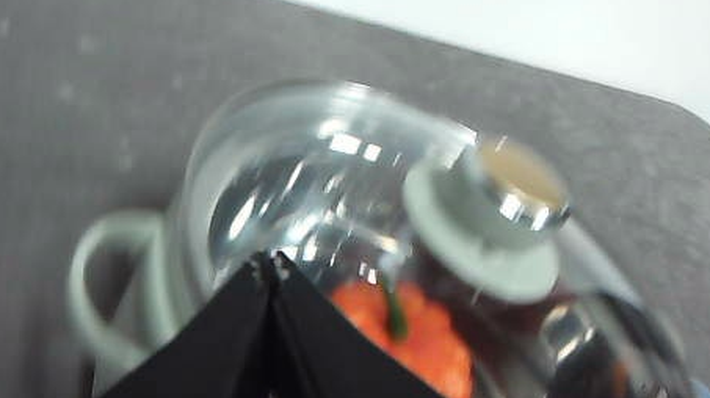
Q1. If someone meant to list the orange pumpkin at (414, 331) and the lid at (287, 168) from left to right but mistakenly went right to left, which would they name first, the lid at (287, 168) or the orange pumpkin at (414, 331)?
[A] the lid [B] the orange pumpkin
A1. [B] the orange pumpkin

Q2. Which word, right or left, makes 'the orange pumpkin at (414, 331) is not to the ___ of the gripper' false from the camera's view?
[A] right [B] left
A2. [A] right

